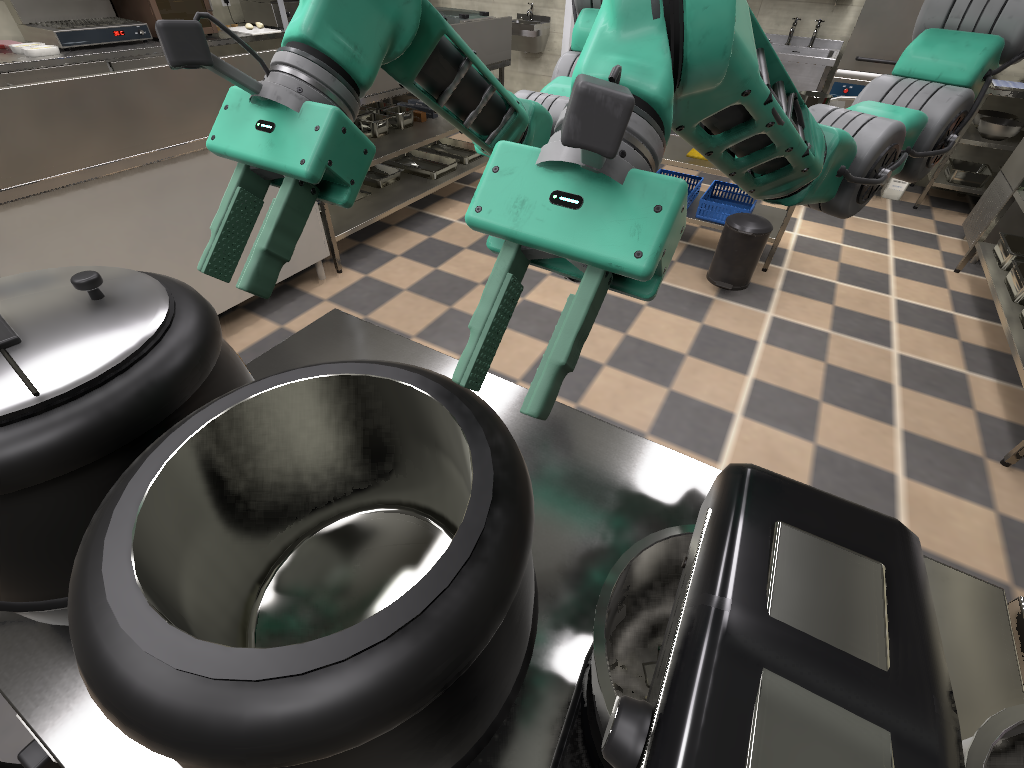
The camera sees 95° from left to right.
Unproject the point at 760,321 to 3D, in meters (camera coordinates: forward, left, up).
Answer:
(2.550, -1.342, 0.338)

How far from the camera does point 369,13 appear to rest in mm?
339

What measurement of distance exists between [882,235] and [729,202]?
123.7 centimetres

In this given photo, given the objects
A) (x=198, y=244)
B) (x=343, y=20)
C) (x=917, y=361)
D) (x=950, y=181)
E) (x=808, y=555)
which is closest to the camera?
(x=808, y=555)

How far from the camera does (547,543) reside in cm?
63.5

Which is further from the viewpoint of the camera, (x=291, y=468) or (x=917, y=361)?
(x=917, y=361)

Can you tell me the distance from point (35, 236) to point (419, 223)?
6.807 ft

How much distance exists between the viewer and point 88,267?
1.710 feet

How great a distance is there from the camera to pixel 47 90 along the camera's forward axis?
56.07 inches

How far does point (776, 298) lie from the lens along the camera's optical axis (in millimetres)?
2728

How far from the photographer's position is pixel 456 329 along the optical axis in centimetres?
240.1

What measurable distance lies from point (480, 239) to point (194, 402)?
284.9 cm

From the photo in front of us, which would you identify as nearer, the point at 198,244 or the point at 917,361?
the point at 198,244

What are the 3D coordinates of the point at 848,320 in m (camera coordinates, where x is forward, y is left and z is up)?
(2.587, -1.844, 0.348)

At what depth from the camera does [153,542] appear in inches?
12.81

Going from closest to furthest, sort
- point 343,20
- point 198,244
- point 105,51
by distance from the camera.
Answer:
point 343,20, point 198,244, point 105,51

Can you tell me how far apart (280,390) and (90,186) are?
1.86 meters

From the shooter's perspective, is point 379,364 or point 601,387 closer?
point 379,364

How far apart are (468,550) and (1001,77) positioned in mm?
5442

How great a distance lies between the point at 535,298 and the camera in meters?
2.64

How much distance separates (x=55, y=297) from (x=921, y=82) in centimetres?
98.9

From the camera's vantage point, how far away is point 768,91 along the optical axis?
1.015ft

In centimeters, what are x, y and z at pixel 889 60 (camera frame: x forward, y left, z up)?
(333.9, -267.1, 228.9)
